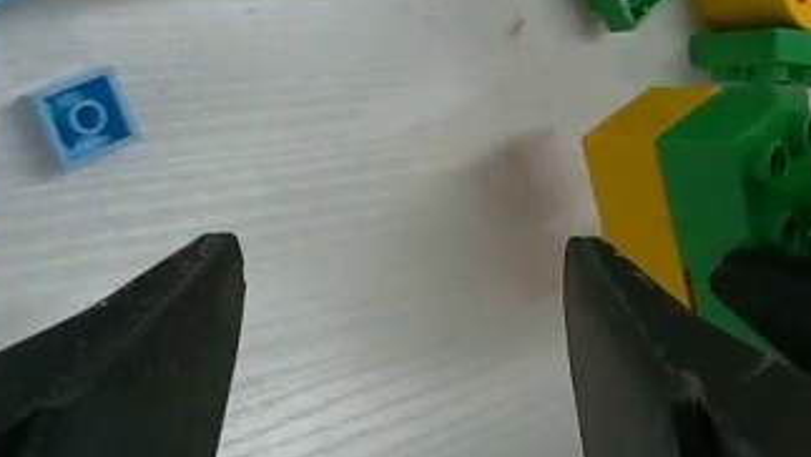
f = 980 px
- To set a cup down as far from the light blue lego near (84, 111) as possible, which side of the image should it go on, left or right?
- Right.
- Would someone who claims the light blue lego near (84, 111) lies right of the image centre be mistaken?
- Yes.
